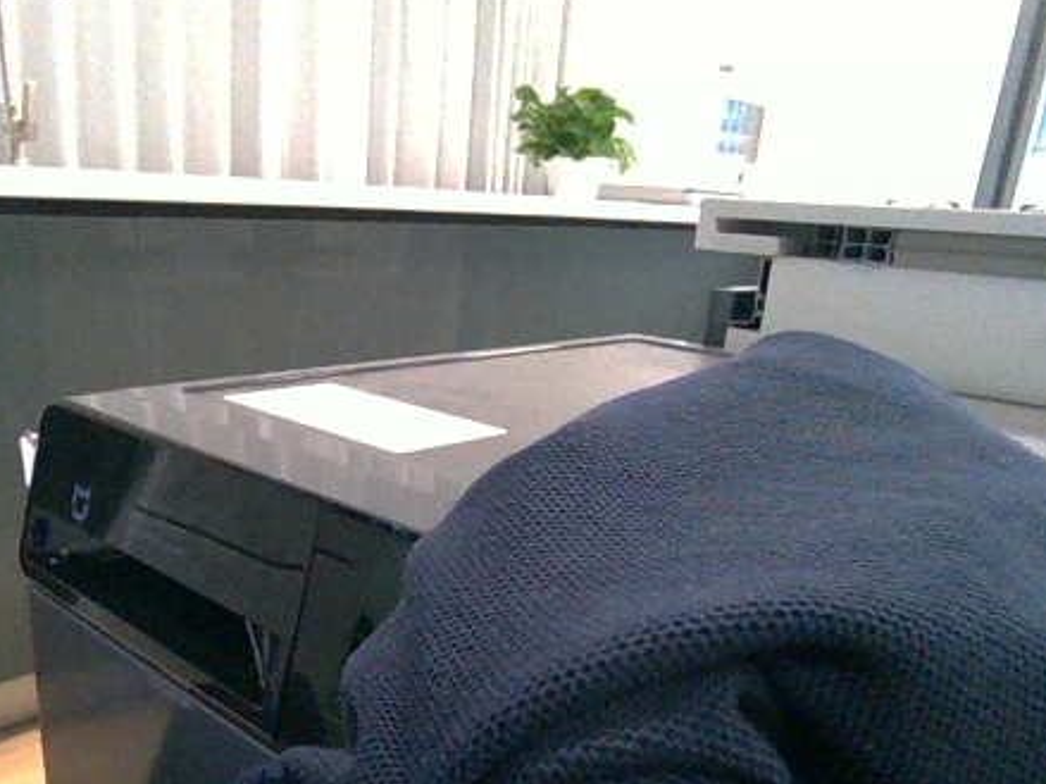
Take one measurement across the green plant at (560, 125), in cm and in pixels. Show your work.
Physical size ≈ 24.0 cm
Endpoints: (515, 122), (612, 130)
Apparent size = √((612 − 515)² + (130 − 122)²) = 97 px
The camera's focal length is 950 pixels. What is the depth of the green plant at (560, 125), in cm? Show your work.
Distance from the camera = focal length × physical size ÷ apparent size = 950 × 24.0 ÷ 97 = 235.1 cm
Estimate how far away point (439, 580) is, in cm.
8.8
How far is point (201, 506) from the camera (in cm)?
38.6
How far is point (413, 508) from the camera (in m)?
0.329
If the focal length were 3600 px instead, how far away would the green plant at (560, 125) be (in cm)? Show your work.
Distance from the camera = focal length × physical size ÷ apparent size = 3600 × 24.0 ÷ 97 = 890.7 cm
